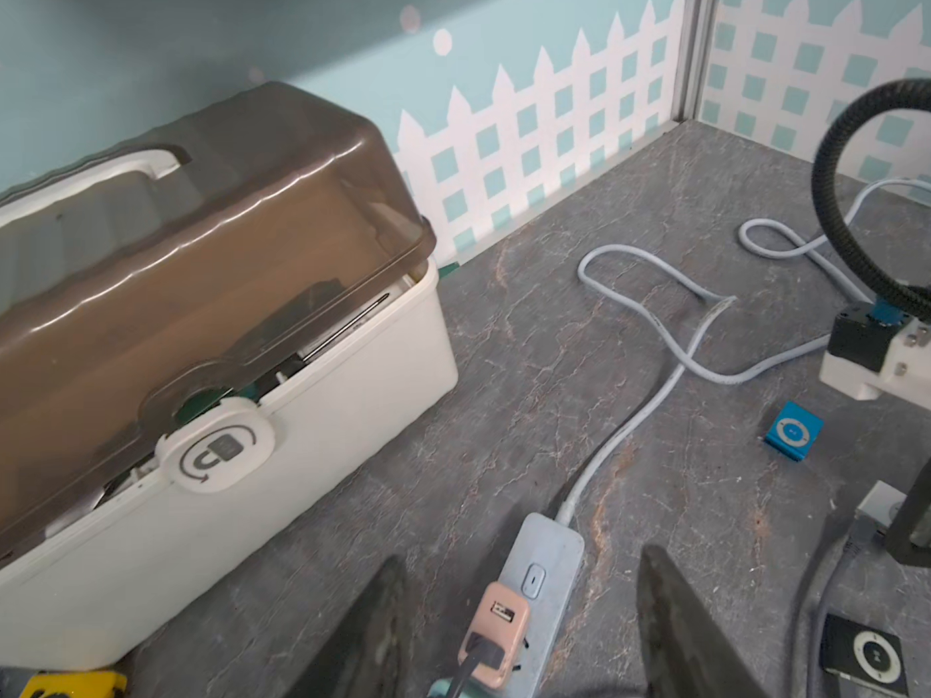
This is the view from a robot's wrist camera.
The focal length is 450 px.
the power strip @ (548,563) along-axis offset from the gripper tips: 13.2 centimetres.
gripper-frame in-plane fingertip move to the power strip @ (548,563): 2.0 centimetres to the right / 17.1 centimetres down.
